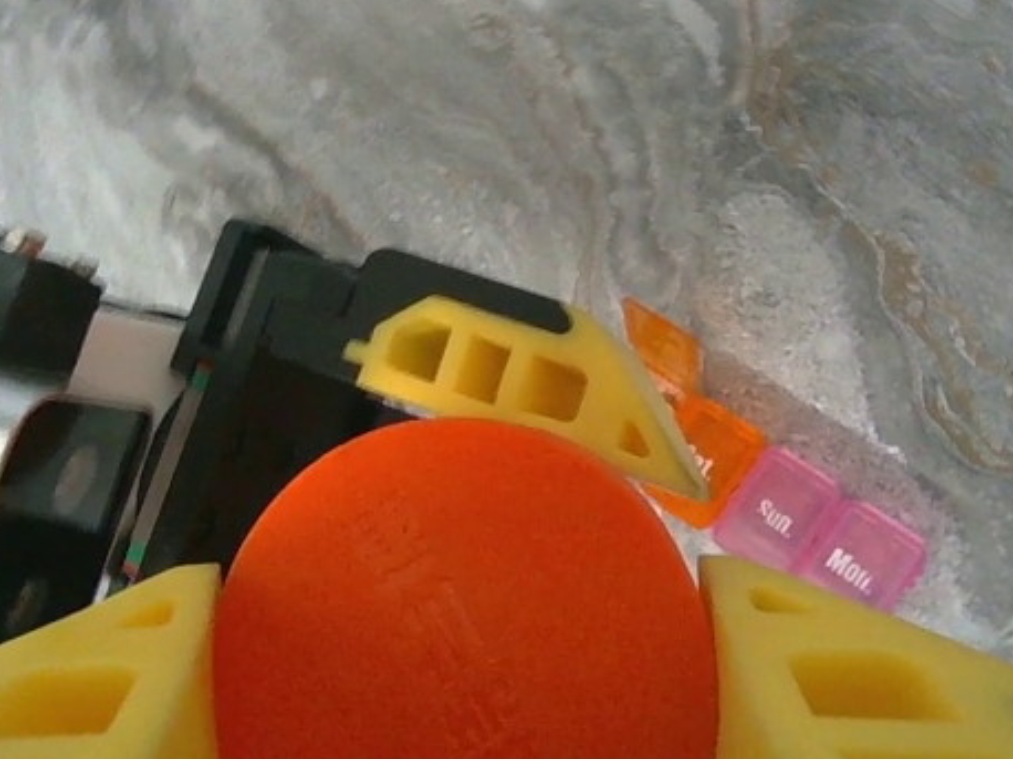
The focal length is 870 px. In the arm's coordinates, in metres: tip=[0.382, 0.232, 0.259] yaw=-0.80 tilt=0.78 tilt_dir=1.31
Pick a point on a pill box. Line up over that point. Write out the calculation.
Pill box: pixel (777, 485)
Spot straight below the gripper: (457, 613)
Offset right in the image ≈ 0.008 m
Offset up in the image ≈ 0.008 m
Image right, in the arm's axes = (cos(yaw), sin(yaw)) = (cos(-0.80), sin(-0.80)) = (0.697, -0.717)
Image up, in the arm's axes = (-sin(yaw), cos(yaw)) = (0.717, 0.697)
Move = offset right × image right + offset up × image up = 0.008 × (0.697, -0.717) + 0.008 × (0.717, 0.697) = (0.011, 0.000) m
Goal = tip + move = (0.382, 0.232) + (0.011, 0.000) = (0.393, 0.232) m
Distance to move = √(0.011² + 0.000²) = 0.011 m
Lined up before the move (within 0.02 m)? 0.011 < 0.02, so yes
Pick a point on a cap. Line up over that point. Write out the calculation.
Cap: pixel (467, 695)
Spot straight below the gripper: (457, 613)
Offset right in the image ≈ 0.008 m
Offset up in the image ≈ -0.005 m
Image right, in the arm's axes = (cos(yaw), sin(yaw)) = (cos(-0.80), sin(-0.80)) = (0.697, -0.717)
Image up, in the arm's axes = (-sin(yaw), cos(yaw)) = (0.717, 0.697)
Move = offset right × image right + offset up × image up = 0.008 × (0.697, -0.717) + (-0.005) × (0.717, 0.697) = (0.002, -0.009) m
Goal = tip + move = (0.382, 0.232) + (0.002, -0.009) = (0.384, 0.223) m
Distance to move = √(0.002² + (-0.009)²) = 0.009 m
Lined up before the move (within 0.02 m)? 0.009 < 0.02, so yes
